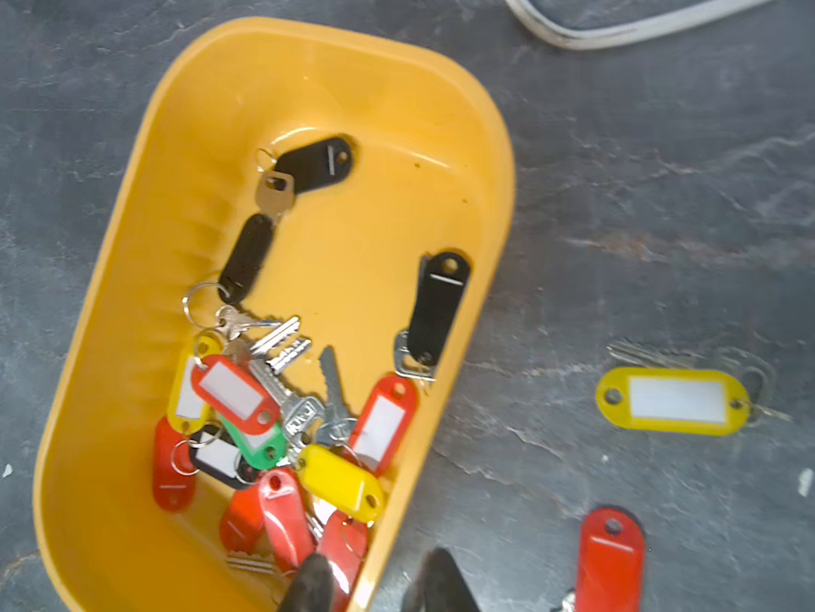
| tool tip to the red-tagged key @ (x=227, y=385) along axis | 0.13 m |
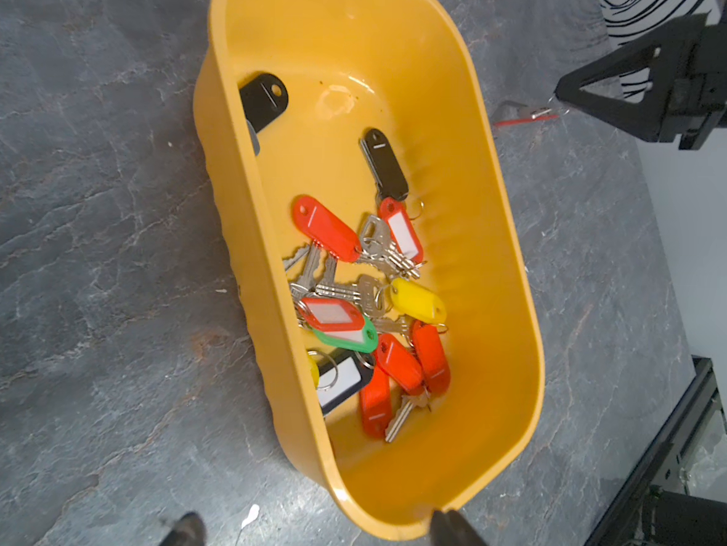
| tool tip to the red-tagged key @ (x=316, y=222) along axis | 0.17 m |
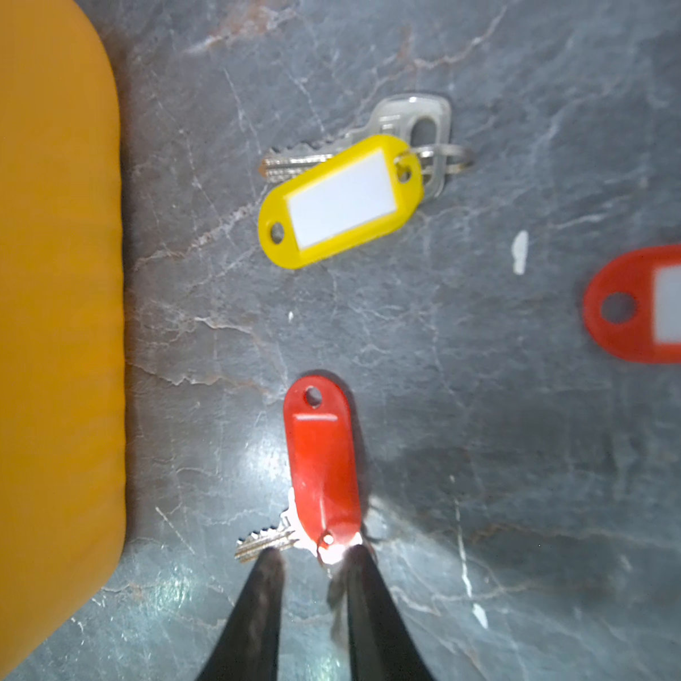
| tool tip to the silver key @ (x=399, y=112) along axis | 0.04 m |
